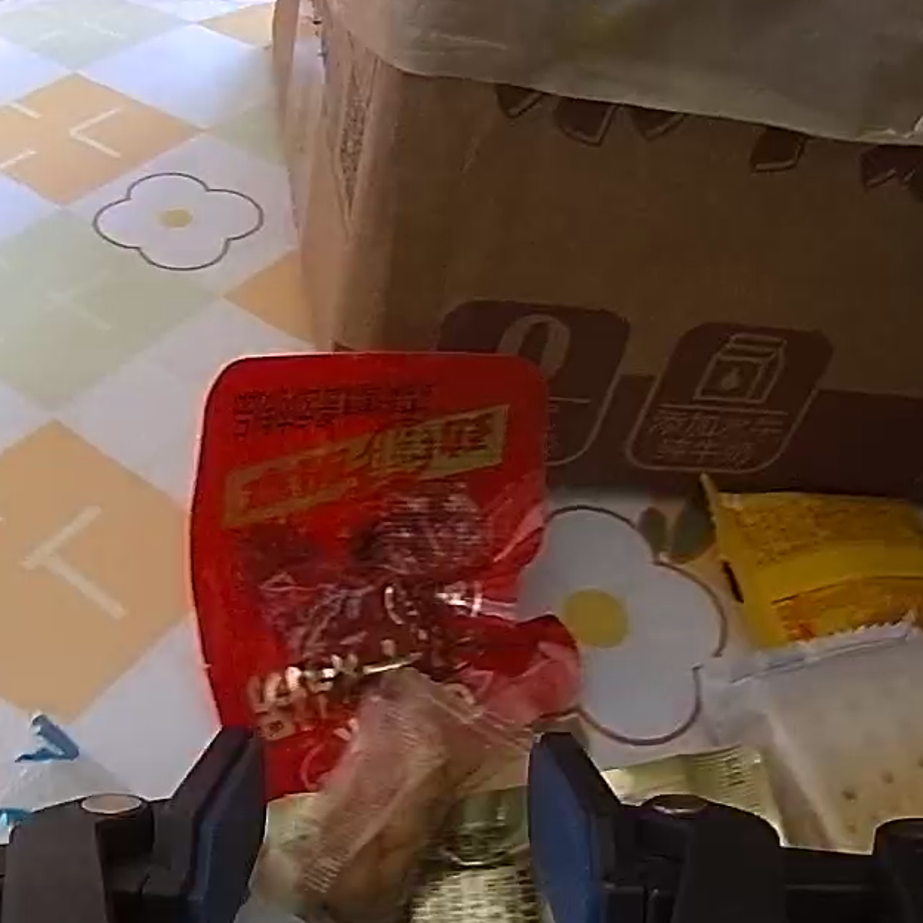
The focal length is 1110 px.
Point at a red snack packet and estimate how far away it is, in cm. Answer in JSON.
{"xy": [366, 505], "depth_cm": 19.4}
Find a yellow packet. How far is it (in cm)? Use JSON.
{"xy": [818, 565], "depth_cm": 22.0}
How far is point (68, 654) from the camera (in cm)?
19.2
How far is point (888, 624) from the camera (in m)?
0.208
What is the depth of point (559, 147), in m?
0.166
